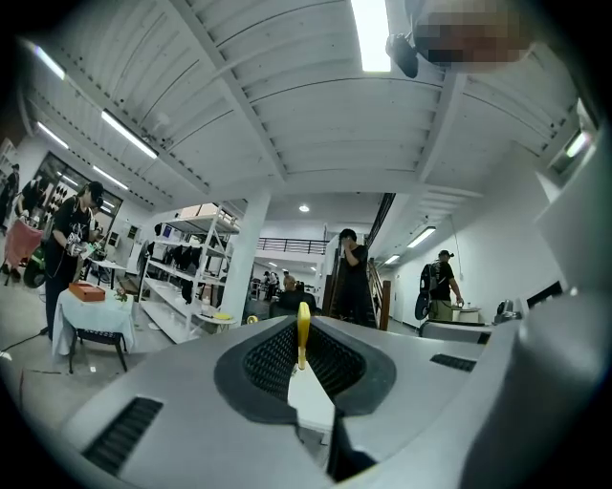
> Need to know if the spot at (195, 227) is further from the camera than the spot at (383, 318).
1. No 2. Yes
1
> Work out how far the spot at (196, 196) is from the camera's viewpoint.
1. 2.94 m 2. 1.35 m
1
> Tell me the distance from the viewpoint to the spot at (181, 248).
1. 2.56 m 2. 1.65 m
2
